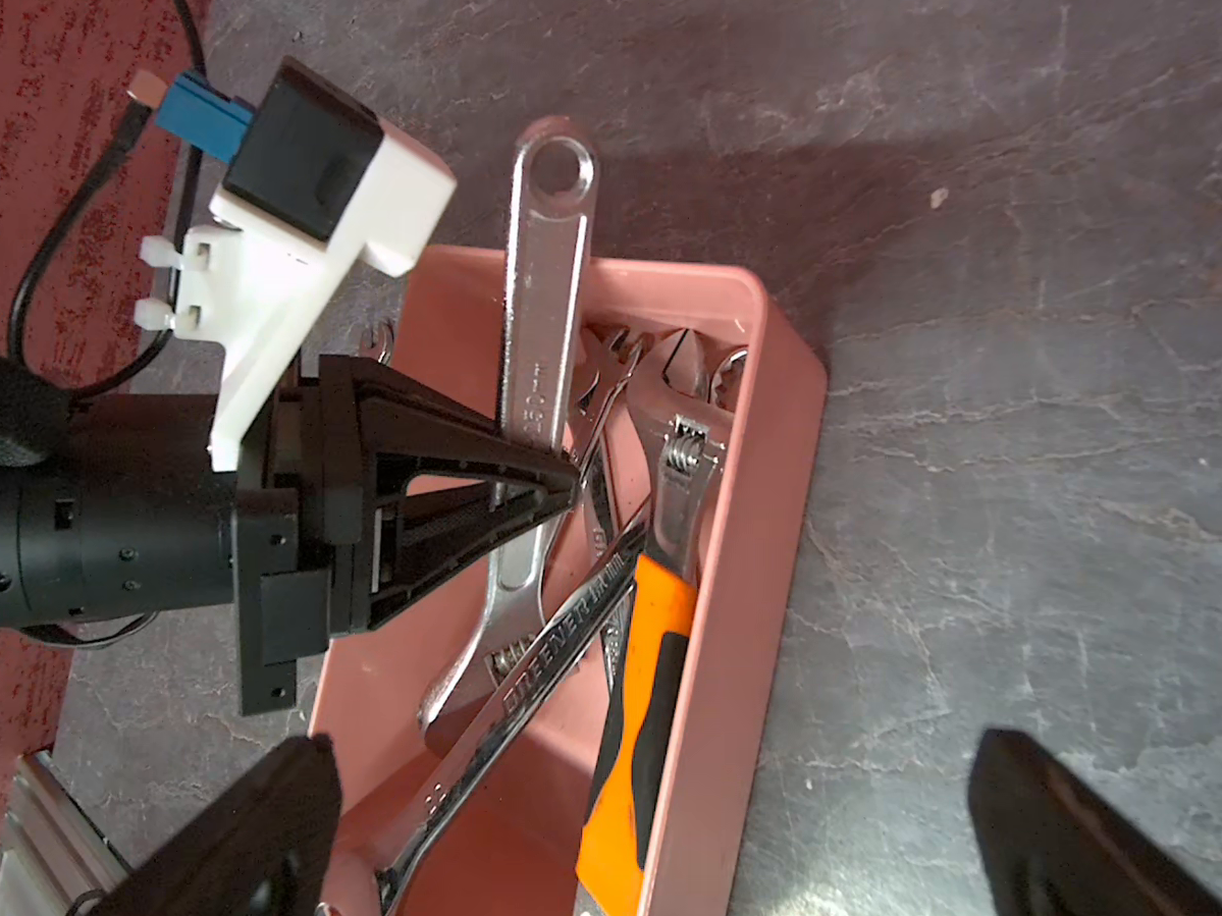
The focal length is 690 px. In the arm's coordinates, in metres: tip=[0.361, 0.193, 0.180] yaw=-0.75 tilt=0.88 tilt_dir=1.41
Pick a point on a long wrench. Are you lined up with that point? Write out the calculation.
Long wrench: pixel (549, 230)
Going straight down, the gripper lands at: (927, 654)
Gap right in the picture: about -0.069 m
Gap up in the picture: about 0.116 m
Picture right, in the arm's axes = (cos(yaw), sin(yaw)) = (cos(-0.75), sin(-0.75)) = (0.732, -0.682)
Picture up, in the arm's axes = (-sin(yaw), cos(yaw)) = (0.682, 0.732)
Move = gap right * picture right + gap up * picture up = -0.069 * (0.732, -0.682) + 0.116 * (0.682, 0.732) = (0.029, 0.132) m
New position = tip + move = (0.361, 0.193) + (0.029, 0.132) = (0.390, 0.325) m
Length of the move = sqrt(0.029^2 + 0.132^2) = 0.135 m
Lined up (within 0.02 m)? 0.135 >= 0.02, so no
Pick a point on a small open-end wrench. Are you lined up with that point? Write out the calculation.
Small open-end wrench: pixel (373, 867)
Going straight down, the gripper lands at: (927, 654)
Gap right in the picture: about -0.169 m
Gap up in the picture: about -0.069 m
Picture right, in the arm's axes = (cos(yaw), sin(yaw)) = (cos(-0.75), sin(-0.75)) = (0.732, -0.682)
Picture up, in the arm's axes = (-sin(yaw), cos(yaw)) = (0.682, 0.732)
Move = gap right * picture right + gap up * picture up = -0.169 * (0.732, -0.682) + (-0.069) * (0.682, 0.732) = (-0.171, 0.065) m
New position = tip + move = (0.361, 0.193) + (-0.171, 0.065) = (0.190, 0.258) m
Length of the move = sqrt((-0.171)^2 + 0.065^2) = 0.183 m
Lined up (within 0.02 m)? 0.183 >= 0.02, so no
